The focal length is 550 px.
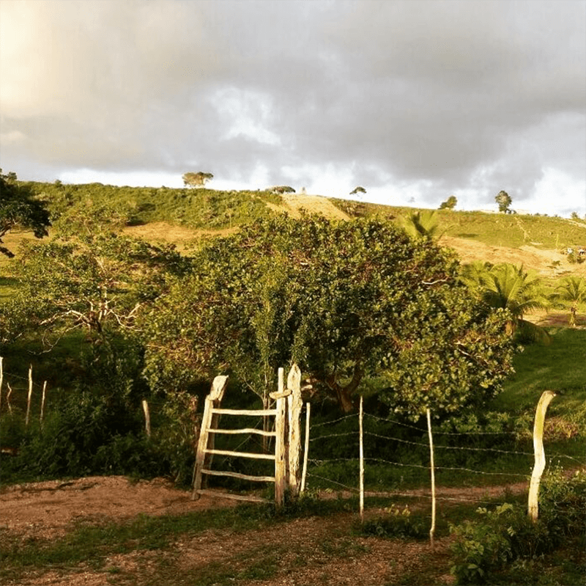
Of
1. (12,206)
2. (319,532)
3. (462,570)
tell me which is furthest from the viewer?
(12,206)

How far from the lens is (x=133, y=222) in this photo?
62125mm

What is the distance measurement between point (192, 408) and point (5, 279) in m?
26.6

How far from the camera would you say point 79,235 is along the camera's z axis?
2055 centimetres

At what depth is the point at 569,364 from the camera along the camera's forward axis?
1029 inches

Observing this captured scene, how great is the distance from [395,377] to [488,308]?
13.1ft

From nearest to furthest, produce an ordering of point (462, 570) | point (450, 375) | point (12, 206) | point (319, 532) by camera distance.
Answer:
point (462, 570), point (319, 532), point (450, 375), point (12, 206)

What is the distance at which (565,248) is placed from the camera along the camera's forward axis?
65000mm

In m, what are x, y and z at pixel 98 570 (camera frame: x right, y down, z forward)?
(-2.64, 3.76, 7.47)

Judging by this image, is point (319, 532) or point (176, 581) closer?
point (176, 581)

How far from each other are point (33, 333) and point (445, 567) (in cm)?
1866

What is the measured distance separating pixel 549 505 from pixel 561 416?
11017mm

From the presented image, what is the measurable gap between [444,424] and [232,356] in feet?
21.2

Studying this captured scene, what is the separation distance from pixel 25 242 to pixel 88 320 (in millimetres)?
3967

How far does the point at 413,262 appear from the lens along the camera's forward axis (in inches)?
669

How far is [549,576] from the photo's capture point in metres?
6.58

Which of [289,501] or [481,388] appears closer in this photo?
[289,501]

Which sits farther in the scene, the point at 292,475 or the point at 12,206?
the point at 12,206

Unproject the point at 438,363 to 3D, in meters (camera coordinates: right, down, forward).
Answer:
(3.81, 1.84, 14.45)

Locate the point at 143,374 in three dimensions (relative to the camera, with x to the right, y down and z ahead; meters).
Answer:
(-4.36, 2.37, 16.03)

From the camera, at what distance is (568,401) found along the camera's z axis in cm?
1998

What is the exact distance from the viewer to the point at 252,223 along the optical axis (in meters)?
18.6

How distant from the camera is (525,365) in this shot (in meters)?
26.6
